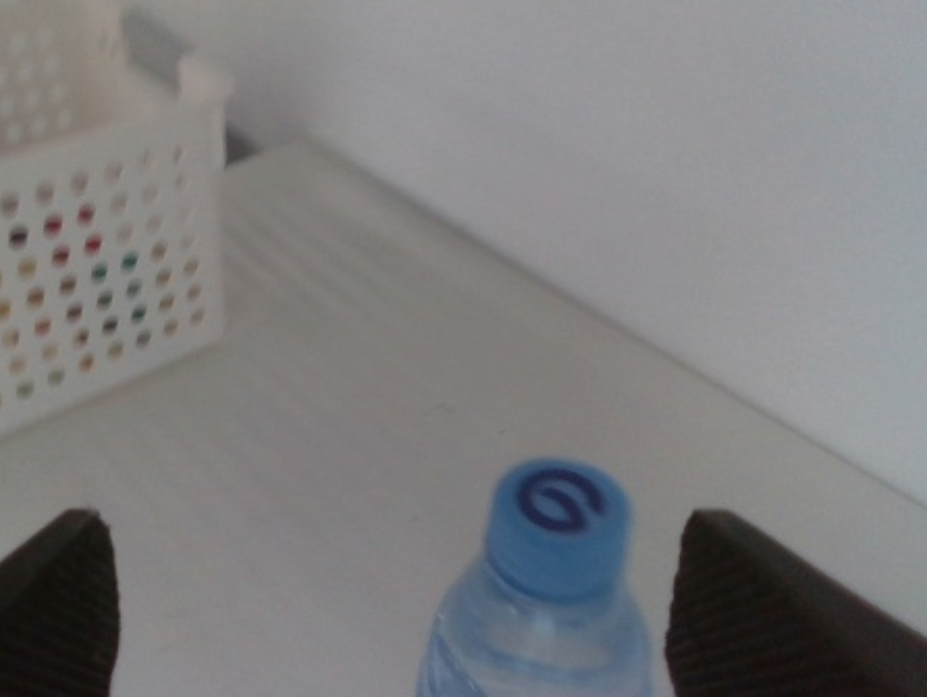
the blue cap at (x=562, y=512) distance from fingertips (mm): 91
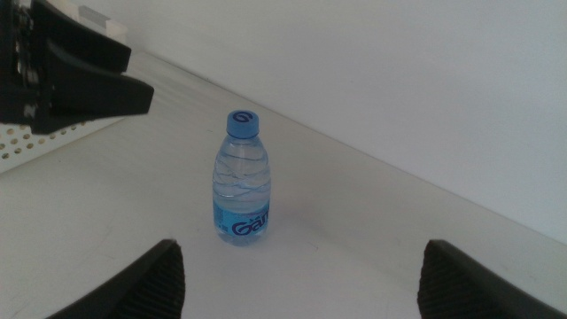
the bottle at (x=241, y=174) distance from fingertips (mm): 296
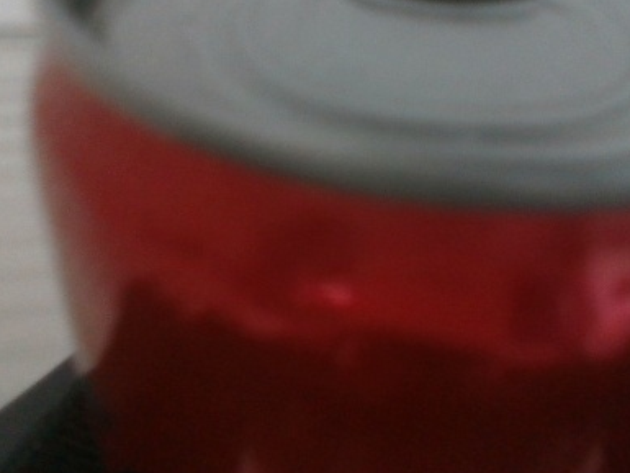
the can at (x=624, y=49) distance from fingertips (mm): 334
